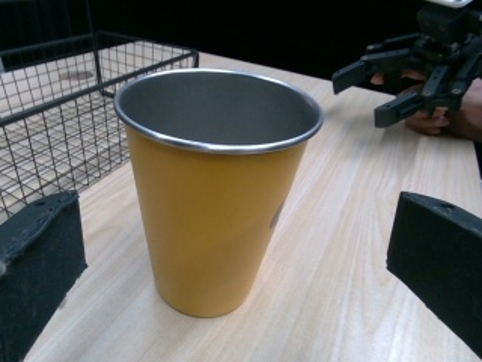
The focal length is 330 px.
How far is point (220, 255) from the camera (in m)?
0.142
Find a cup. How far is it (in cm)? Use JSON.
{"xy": [216, 187], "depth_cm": 11.6}
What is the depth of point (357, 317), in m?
0.184
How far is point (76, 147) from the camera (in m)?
0.320
